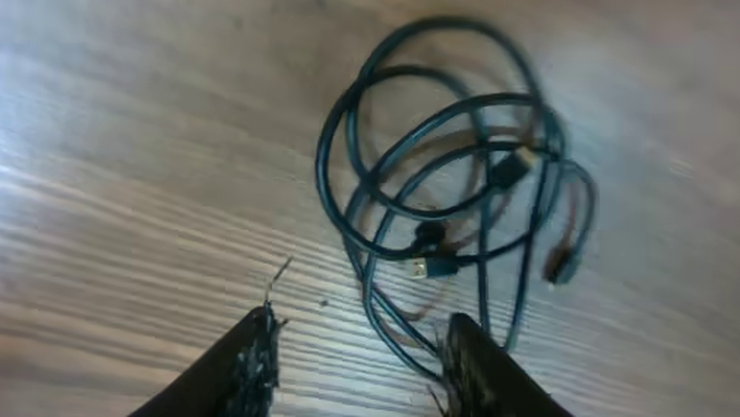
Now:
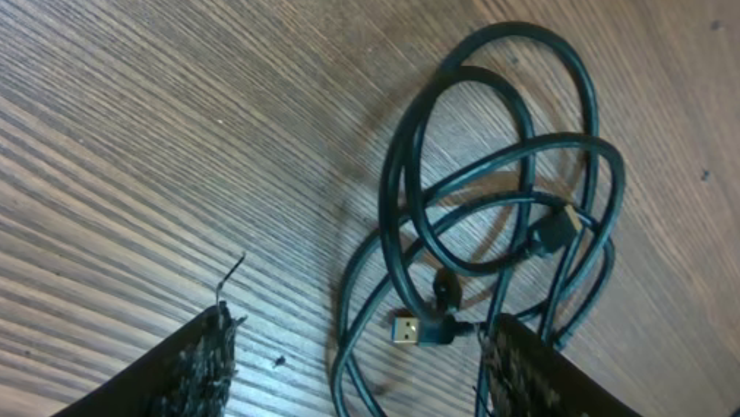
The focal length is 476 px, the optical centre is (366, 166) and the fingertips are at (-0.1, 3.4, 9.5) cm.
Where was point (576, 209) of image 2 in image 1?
[532, 148]
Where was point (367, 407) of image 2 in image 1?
[405, 331]
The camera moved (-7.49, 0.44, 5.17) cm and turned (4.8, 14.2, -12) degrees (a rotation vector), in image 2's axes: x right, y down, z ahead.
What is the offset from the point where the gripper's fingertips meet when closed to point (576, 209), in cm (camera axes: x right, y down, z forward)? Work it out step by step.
Match in image 1: (532, 148)
Lens distortion: small
With the camera's turn undone = (532, 148) rotated by (-4.8, -14.2, 12) degrees = (405, 209)
Parallax in x = 405 − 576 = -171 px
Pixels from centre = 405 − 366 = 39 px
Depth = (focal length × move right − pixels from centre × move ahead) / parallax = (476 × (-7.49) − 39 × 5.17) / (-171) = (-3565.24 − 201.63) / (-171) = -3766.87 / (-171) = 22.0 cm
Right of the camera = (x − centre x) × depth / focal length = (576 − 366) × 22.0 / 476 = 9.7 cm
Down from the camera = (y − centre y) × depth / focal length = (209 − 166) × 22.0 / 476 = 2.0 cm
From the fingertips = (right, down, depth) − fingertips = (9.7, 2.0, 22.0) − (-0.1, 3.4, 9.5) = (9.8, -1.4, 12.5) cm
Would the fingertips close on that exact spot? no
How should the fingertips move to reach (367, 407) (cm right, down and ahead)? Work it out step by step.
Match in image 1: (405, 331)
Lens distortion: small
With the camera's turn undone = (405, 331) rotated by (-4.8, -14.2, 12) degrees = (245, 373)
Parallax in x = 245 − 367 = -122 px
Pixels from centre = 245 − 366 = -121 px
Depth = (focal length × move right − pixels from centre × move ahead) / parallax = (476 × (-7.49) − (-121) × 5.17) / (-122) = (-3565.24 − (-625.57)) / (-122) = -2939.67 / (-122) = 24.1 cm
Right of the camera = (x − centre x) × depth / focal length = (367 − 366) × 24.1 / 476 = 0.1 cm
Down from the camera = (y − centre y) × depth / focal length = (407 − 166) × 24.1 / 476 = 12.2 cm
From the fingertips = (right, down, depth) − fingertips = (0.1, 12.2, 24.1) − (-0.1, 3.4, 9.5) = (0.2, 8.8, 14.6) cm
Would the fingertips close on that exact spot? no
